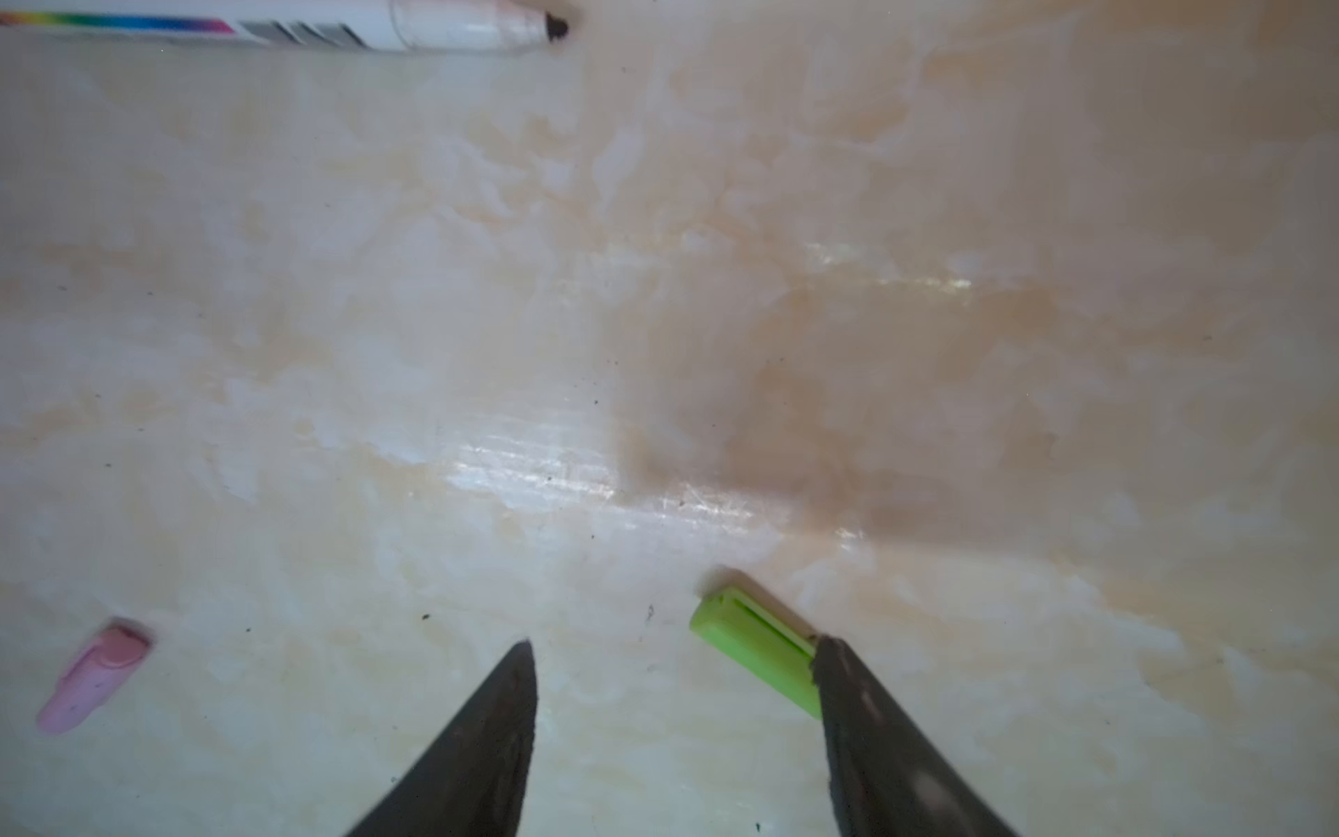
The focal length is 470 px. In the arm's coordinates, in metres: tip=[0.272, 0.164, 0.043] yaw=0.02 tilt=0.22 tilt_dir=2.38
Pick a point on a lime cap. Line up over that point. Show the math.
Lime cap: pixel (754, 649)
Where the gripper would land: (690, 559)
Gap right in the picture ≈ 0.017 m
Gap up in the picture ≈ -0.017 m
Picture right, in the arm's axes = (cos(yaw), sin(yaw)) = (cos(0.02), sin(0.02)) = (1.000, 0.020)
Picture up, in the arm's axes = (-sin(yaw), cos(yaw)) = (-0.020, 1.000)
Move = gap right × picture right + gap up × picture up = 0.017 × (1.000, 0.020) + (-0.017) × (-0.020, 1.000) = (0.017, -0.017) m
Target = tip + move = (0.272, 0.164) + (0.017, -0.017) = (0.289, 0.147) m
Length of the move = √(0.017² + (-0.017)²) = 0.024 m
Lined up before the move (within 0.02 m)? 0.024 ≥ 0.02, so no
